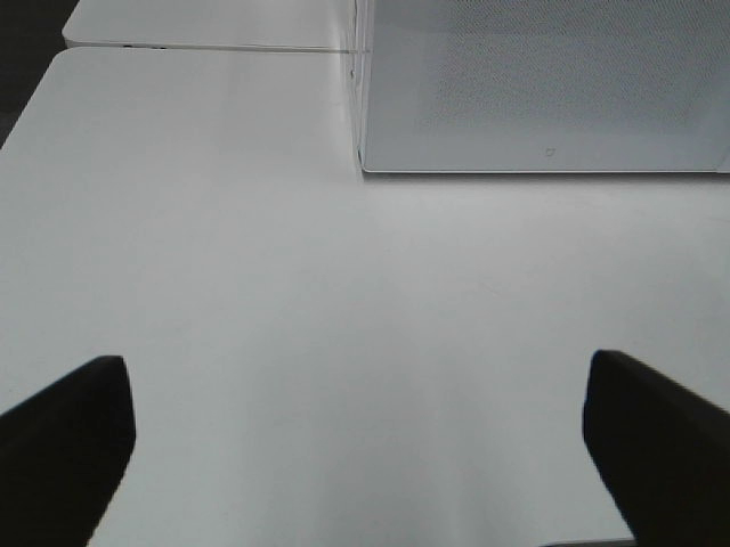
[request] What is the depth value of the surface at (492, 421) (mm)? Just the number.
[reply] 376
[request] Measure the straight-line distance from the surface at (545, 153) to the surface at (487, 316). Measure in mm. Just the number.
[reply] 166
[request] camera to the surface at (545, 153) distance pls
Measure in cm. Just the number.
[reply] 50
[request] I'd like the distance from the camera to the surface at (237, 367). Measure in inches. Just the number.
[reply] 16
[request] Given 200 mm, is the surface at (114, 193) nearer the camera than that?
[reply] no
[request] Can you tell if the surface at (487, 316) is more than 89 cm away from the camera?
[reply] no
